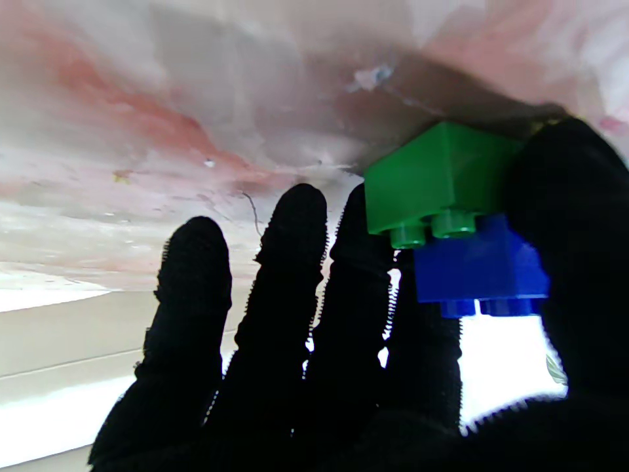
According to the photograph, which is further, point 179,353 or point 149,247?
point 149,247

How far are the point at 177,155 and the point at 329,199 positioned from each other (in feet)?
0.16

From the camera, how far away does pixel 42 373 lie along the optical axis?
33.6cm

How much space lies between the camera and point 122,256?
0.696 ft

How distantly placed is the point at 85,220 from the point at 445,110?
137mm

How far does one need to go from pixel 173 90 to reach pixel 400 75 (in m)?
0.04

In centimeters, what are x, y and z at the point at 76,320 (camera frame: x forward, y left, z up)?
(36.2, 23.6, -8.4)

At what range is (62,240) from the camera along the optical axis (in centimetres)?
17.0

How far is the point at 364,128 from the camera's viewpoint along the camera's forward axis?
3.26 inches

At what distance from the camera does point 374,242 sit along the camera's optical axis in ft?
0.34

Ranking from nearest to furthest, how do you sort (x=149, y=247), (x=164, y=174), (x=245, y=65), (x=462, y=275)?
(x=245, y=65)
(x=462, y=275)
(x=164, y=174)
(x=149, y=247)

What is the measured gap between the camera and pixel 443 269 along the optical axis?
87 mm

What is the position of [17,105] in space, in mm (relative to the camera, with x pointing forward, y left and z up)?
(71, 58, 26)

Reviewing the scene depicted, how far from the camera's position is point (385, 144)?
8.8cm

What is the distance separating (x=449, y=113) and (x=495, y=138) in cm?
1.3

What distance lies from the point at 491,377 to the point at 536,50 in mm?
696

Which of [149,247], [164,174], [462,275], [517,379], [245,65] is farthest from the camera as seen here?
[517,379]

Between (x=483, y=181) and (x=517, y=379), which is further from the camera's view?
(x=517, y=379)

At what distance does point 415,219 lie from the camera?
0.274 ft

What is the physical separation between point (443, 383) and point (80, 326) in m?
0.38

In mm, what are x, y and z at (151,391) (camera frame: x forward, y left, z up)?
(93, 42, -40)

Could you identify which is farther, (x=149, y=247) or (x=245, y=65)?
(x=149, y=247)

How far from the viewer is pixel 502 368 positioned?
25.44 inches
